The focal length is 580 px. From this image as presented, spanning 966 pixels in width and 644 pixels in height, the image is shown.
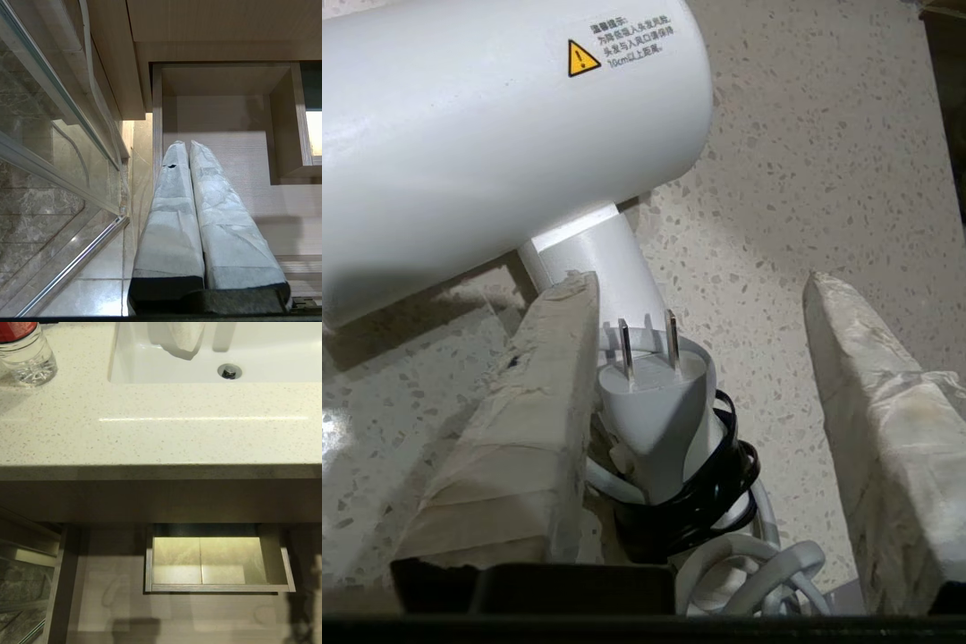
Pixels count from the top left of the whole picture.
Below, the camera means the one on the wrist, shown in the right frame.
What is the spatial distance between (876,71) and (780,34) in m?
0.062

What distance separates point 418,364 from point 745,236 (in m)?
0.139

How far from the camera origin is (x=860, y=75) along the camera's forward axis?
288 millimetres

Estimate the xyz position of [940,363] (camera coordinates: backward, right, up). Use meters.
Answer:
(-0.291, 0.152, -0.021)

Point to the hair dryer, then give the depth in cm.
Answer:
[438, 134], 12.9 cm

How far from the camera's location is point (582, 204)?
161 millimetres

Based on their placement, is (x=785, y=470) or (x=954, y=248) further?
(x=954, y=248)

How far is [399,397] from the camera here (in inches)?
7.09

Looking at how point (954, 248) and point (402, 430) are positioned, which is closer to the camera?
point (402, 430)

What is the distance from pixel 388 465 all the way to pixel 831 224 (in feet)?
0.686

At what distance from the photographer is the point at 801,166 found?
264mm

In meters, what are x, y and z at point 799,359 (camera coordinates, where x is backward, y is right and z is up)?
(-0.251, 0.068, -0.016)

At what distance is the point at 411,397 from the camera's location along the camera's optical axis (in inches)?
7.15

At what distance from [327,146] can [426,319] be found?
7.6cm

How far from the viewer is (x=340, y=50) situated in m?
0.124

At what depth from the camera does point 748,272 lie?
0.800 ft

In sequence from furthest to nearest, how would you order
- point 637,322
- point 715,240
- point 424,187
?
point 715,240, point 637,322, point 424,187

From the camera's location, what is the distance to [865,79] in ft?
0.950
